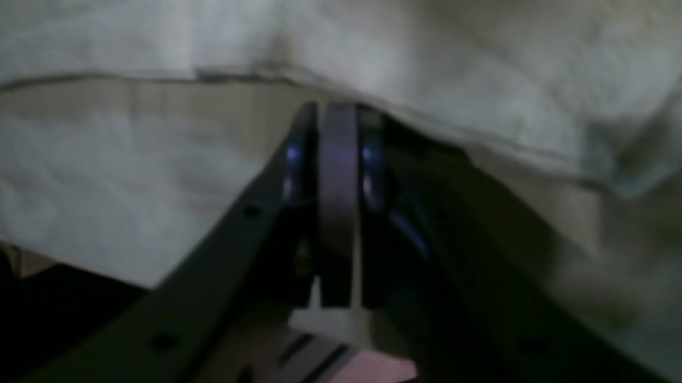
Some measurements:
If you measured straight from the surface at (176, 104) to the surface at (455, 236) with a ruler, what would you get? Reply in plain English.
Roughly 12.8cm.
Given the surface at (147, 1) and the surface at (652, 250), return the one closer to the camera. Reply in plain English.
the surface at (652, 250)
Which has the larger depth value, the surface at (455, 236) or the surface at (561, 230)? Reply in plain English.
The farther one is the surface at (561, 230).
I'm trying to tell which is farther from the camera, the surface at (176, 104) or the surface at (648, 67). Reply in plain English.
The surface at (176, 104) sits farther back.
What's the distance from my viewpoint to the surface at (580, 132)? Reply in plain English.
Depth: 9.5cm.
How much is the distance from the surface at (648, 67) to the surface at (652, 250)? Reply in plain English.
Somewhere around 3.7cm.
If you measured straight from the surface at (561, 230) to the surface at (580, 132) with a ruler, what would you get? Reply in plain English.
My estimate is 2.3cm.
